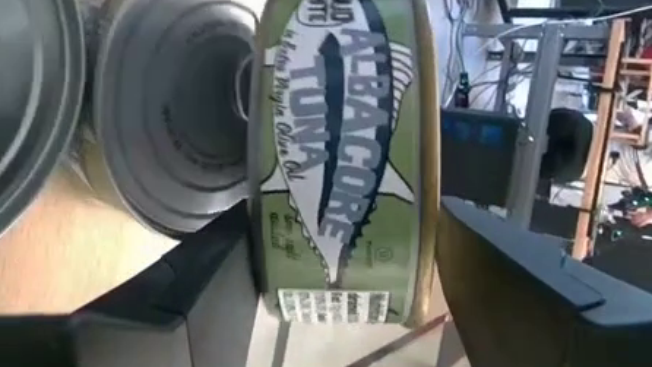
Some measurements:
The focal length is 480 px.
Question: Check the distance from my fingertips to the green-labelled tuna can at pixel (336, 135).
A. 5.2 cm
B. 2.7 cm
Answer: B

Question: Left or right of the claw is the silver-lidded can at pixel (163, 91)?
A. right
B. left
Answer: B

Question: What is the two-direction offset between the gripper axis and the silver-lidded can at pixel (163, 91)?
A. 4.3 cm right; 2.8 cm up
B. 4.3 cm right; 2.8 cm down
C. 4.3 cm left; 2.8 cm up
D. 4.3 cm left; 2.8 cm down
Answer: C

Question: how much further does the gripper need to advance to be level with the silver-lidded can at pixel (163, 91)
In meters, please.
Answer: 0.006 m

